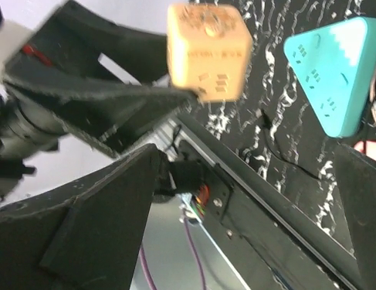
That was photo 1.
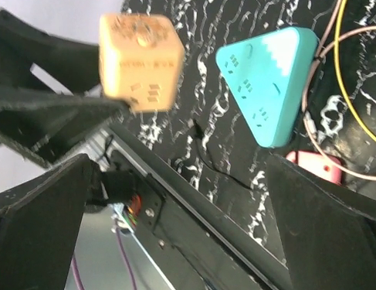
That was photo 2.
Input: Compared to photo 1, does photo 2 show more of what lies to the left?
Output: No.
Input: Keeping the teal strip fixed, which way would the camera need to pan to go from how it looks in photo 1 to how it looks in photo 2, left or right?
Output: Right.
